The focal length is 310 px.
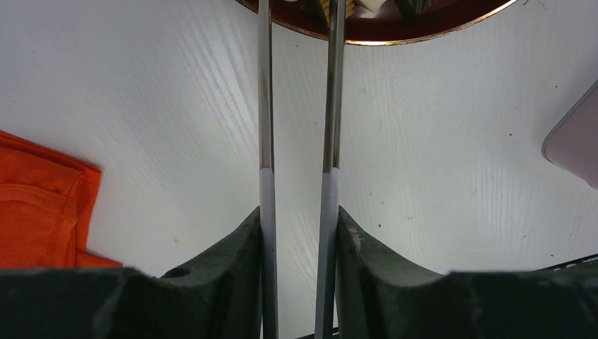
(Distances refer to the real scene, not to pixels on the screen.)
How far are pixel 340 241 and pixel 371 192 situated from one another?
0.581ft

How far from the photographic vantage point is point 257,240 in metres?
0.102

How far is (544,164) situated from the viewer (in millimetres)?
279

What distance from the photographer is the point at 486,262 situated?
34.3 cm

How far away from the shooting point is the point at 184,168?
0.242m

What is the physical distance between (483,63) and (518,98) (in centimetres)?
4.8

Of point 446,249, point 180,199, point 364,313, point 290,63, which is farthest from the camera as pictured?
point 446,249

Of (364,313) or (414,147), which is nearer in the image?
(364,313)

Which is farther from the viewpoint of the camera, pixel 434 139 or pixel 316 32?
pixel 434 139

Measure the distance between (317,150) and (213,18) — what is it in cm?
11.8

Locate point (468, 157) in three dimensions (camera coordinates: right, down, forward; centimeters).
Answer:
(14.5, -1.1, 26.6)

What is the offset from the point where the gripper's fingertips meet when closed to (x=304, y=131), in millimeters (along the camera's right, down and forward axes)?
(3, -49, 88)

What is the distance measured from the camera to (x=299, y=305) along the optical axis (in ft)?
1.136

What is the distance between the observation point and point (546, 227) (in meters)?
0.323

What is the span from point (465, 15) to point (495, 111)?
0.094 metres

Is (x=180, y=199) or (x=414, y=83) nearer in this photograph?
(x=414, y=83)

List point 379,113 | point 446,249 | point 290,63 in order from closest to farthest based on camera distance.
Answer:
point 290,63 < point 379,113 < point 446,249

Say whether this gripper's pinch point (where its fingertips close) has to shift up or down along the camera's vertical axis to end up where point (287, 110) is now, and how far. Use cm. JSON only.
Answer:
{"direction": "up", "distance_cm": 6.3}

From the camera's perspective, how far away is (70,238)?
0.247 m

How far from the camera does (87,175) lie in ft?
0.751

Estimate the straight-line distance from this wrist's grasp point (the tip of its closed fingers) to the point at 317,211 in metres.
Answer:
0.131

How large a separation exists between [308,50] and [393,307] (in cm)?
18.9

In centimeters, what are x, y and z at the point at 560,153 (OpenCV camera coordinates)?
(21.6, -1.4, 25.3)

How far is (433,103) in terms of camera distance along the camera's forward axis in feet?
0.774

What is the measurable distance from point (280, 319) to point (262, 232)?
0.290 meters

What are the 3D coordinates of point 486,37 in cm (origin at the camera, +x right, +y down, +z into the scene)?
(12.9, -9.4, 21.4)

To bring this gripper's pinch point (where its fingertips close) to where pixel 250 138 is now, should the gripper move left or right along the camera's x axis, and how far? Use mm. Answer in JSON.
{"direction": "left", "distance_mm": 39}
